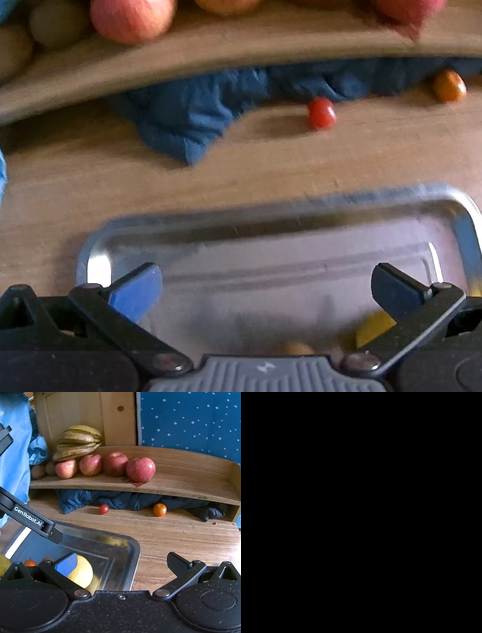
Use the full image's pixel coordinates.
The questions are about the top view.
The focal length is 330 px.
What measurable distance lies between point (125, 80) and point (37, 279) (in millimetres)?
174

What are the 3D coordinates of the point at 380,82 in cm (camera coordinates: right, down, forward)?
(12.2, -10.0, 25.7)

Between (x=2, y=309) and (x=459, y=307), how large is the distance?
0.13 meters

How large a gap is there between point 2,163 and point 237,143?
22.2 centimetres

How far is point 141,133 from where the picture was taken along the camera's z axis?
257mm

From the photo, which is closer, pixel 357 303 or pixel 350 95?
pixel 357 303

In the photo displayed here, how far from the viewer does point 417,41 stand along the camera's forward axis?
210 mm

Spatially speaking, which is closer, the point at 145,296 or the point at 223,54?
the point at 145,296

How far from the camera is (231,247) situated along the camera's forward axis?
0.23 m

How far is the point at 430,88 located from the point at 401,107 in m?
0.04

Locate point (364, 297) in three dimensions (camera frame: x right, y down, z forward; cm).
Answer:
(8.4, 7.1, 20.7)

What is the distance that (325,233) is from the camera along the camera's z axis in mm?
225

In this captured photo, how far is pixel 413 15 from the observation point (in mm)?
196

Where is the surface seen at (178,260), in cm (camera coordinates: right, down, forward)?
(-4.4, 4.6, 22.6)

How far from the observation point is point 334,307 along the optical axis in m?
0.21

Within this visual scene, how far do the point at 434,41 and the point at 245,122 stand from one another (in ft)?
0.57

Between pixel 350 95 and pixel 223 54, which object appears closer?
pixel 223 54

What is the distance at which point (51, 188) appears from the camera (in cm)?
26.0

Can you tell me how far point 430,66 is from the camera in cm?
24.3

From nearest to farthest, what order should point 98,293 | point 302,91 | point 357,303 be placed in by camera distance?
1. point 98,293
2. point 357,303
3. point 302,91

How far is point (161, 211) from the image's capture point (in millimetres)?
245

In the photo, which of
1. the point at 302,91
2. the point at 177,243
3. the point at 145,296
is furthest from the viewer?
the point at 302,91

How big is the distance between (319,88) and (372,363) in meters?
0.24
